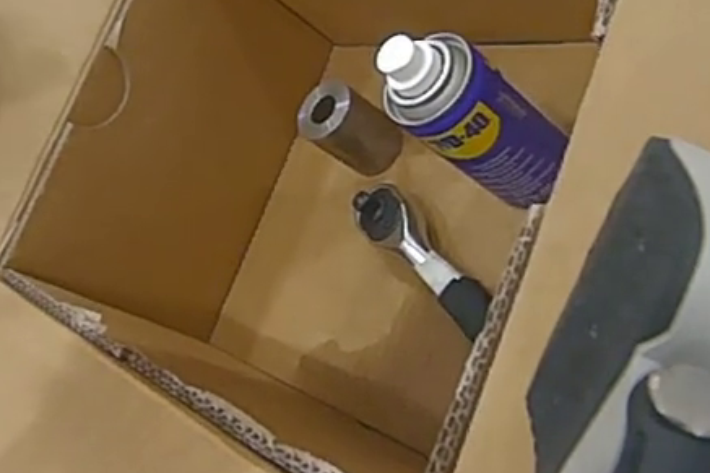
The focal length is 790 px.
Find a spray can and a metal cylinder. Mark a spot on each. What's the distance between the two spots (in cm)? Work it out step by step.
Spray can: at (445, 93), depth: about 31.3 cm
Metal cylinder: at (337, 116), depth: about 43.0 cm
Gap in the image plane: about 3.2 cm
Depth gap = 43.0 - 31.3 = 11.7 cm
Distance = sqrt(gap in the image plane^2 + depth gap^2) = sqrt(3.2^2 + 11.7^2) = 12.1 cm
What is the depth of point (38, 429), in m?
0.298
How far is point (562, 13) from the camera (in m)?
0.382
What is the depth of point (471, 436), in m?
0.185
